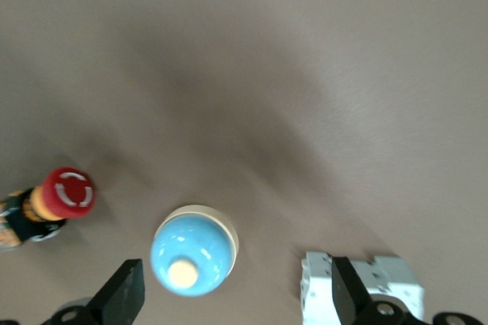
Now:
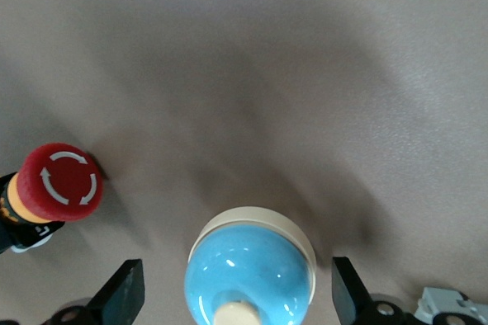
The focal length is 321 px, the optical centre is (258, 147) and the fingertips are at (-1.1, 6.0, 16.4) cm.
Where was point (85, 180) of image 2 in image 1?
[83, 190]
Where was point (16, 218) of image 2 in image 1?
[35, 217]
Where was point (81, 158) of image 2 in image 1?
[80, 176]
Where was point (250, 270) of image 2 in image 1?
[192, 243]
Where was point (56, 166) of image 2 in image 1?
[64, 181]
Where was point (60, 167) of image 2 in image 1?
[67, 182]
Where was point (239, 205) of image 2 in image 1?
[188, 204]
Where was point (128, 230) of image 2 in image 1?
[111, 225]
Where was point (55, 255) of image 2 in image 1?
[57, 246]
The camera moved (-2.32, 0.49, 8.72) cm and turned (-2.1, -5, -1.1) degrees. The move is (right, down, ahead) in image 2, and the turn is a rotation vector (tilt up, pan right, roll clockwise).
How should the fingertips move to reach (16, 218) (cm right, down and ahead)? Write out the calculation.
In image 1: (35, 217)
Lens distortion: small
Without the rotation = (35, 217) rotated by (2.1, 5, 1.1) degrees = (74, 198)
Parallax in x = 74 - 16 = 58 px
Pixels from centre = 74 - 258 = -184 px
Depth = (focal length * move right - pixels from centre * move ahead) / parallax = (321 * (-2.32) - (-184) * 8.72) / 58 = (-744.72 - (-1604.48)) / 58 = 859.76 / 58 = 14.8 cm
Right of the camera ≈ -11.4 cm
Down from the camera ≈ 3.3 cm
Offset = (right, down, depth) - fingertips = (-11.4, 3.3, 14.8) - (-1.1, 6.0, 16.4) = (-10.3, -2.7, -1.6) cm
Between the fingers? no
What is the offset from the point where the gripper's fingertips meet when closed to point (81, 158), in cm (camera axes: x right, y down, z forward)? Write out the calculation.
In image 1: (80, 176)
Lens distortion: small
Without the rotation = (80, 176) rotated by (2.1, 5, 1.1) degrees = (115, 160)
Parallax in x = 115 - 81 = 34 px
Pixels from centre = 115 - 258 = -143 px
Depth = (focal length * move right - pixels from centre * move ahead) / parallax = (321 * (-2.32) - (-143) * 8.72) / 34 = (-744.72 - (-1246.96)) / 34 = 502.24 / 34 = 14.8 cm
Right of the camera = (x - centre x) * depth / focal length = (81 - 258) * 14.8 / 321 = -8.2 cm
Down from the camera = (y - centre y) * depth / focal length = (158 - 147) * 14.8 / 321 = 0.5 cm
Offset = (right, down, depth) - fingertips = (-8.2, 0.5, 14.8) - (-1.1, 6.0, 16.4) = (-7.1, -5.5, -1.6) cm
Between the fingers? no
